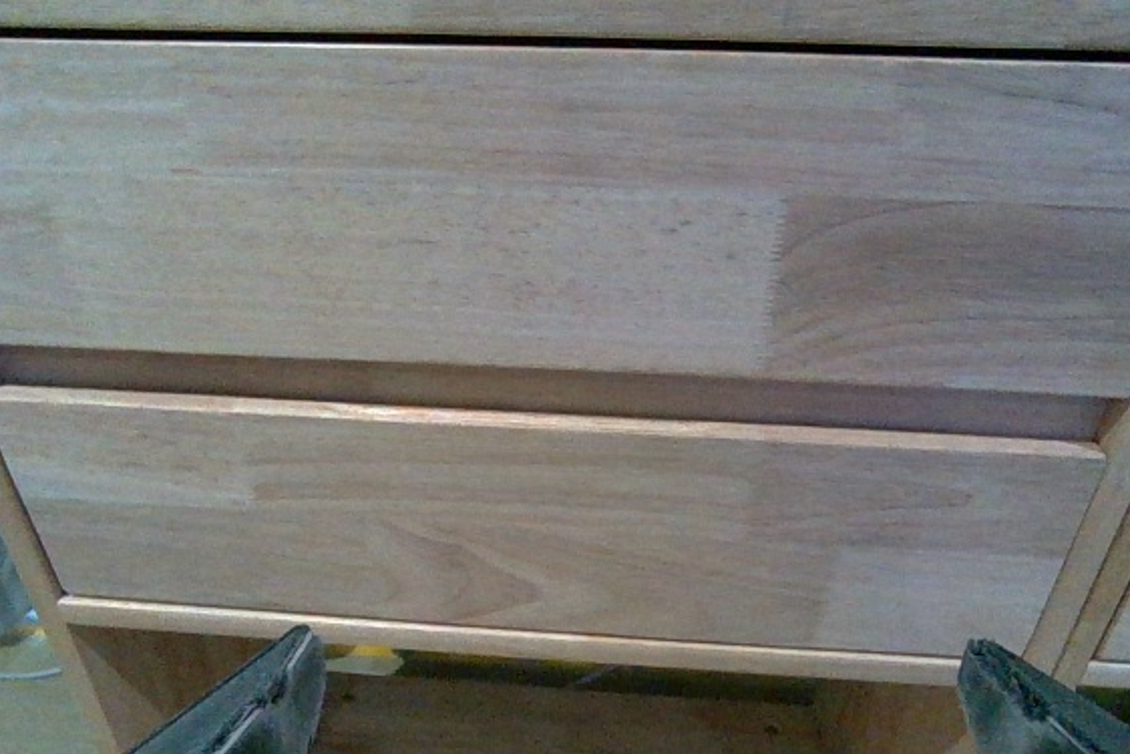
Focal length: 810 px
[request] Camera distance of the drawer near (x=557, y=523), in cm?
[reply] 40.8 centimeters
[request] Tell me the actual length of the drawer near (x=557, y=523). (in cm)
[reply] 53.9 centimeters
